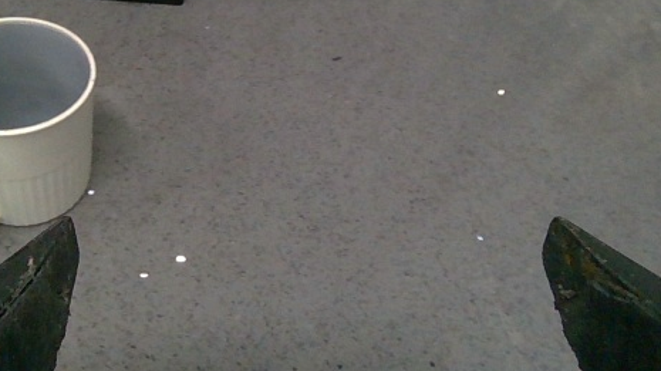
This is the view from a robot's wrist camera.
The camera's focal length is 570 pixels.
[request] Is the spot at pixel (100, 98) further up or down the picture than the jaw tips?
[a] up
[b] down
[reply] [a]
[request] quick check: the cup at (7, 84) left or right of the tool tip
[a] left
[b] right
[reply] [a]
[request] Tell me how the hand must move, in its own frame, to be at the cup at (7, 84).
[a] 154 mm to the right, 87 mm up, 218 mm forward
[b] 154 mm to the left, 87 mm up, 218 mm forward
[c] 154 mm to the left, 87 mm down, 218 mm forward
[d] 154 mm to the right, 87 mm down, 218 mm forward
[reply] [c]
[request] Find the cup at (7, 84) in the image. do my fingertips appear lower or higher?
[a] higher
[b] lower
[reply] [b]
